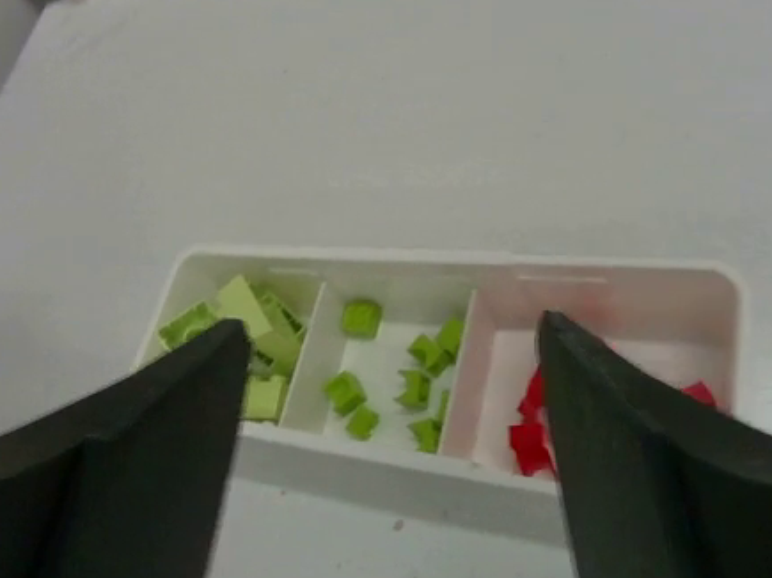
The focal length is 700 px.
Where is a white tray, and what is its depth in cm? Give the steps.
Position in the image: (671, 316)
Edges: (432, 516), (444, 254)
Apparent span = sqrt((444 - 432)**2 + (516 - 254)**2) = 262 px
Real span ~ 12.6 cm
Depth = focal length * real span / apparent span = 700 * 12.6 / 262 = 33.7 cm
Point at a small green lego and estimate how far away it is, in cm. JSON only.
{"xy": [361, 314], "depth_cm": 37.8}
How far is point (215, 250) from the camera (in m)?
0.38
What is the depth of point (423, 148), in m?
0.45
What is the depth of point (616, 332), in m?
0.34
